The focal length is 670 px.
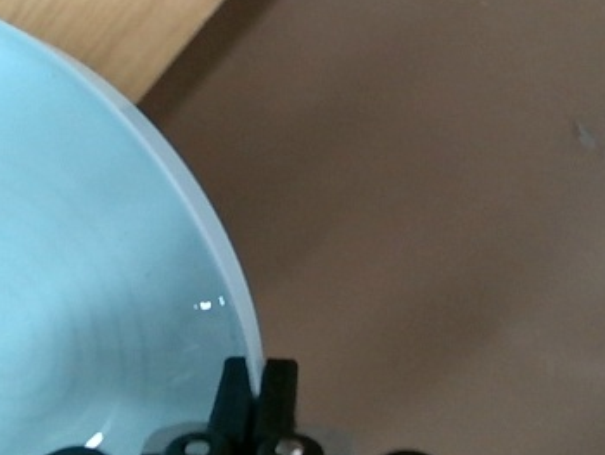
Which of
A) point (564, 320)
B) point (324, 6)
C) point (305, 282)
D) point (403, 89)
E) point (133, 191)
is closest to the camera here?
point (133, 191)

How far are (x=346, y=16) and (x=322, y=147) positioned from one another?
8.8cm

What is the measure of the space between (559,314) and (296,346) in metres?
0.20

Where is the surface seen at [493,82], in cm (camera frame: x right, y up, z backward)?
(12.7, 9.6, -43.4)

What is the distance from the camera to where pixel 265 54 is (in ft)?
1.35

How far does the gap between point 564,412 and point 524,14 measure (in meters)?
0.34

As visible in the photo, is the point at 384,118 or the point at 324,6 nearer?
the point at 324,6

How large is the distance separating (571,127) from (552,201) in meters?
0.06

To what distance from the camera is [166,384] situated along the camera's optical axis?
0.18 m

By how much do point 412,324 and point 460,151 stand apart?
0.462 feet

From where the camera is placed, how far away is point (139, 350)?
18.2 centimetres

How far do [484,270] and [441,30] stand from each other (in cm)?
18.3

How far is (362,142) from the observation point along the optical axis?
445mm

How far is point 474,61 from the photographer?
42.6 cm

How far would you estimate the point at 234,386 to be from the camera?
0.15 metres

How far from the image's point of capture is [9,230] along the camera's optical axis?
0.18 metres

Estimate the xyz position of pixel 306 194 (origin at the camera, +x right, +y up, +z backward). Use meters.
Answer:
(0.003, 0.023, -0.458)

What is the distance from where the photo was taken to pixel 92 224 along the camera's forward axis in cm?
17.2

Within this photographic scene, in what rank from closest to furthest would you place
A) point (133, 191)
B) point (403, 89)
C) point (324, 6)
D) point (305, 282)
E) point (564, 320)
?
point (133, 191) < point (324, 6) < point (403, 89) < point (305, 282) < point (564, 320)

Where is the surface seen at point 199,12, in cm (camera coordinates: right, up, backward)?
(-3.8, 8.0, -24.4)

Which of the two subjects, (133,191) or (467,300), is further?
(467,300)

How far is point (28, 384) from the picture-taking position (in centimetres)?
19.6

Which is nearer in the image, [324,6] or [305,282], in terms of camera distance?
[324,6]
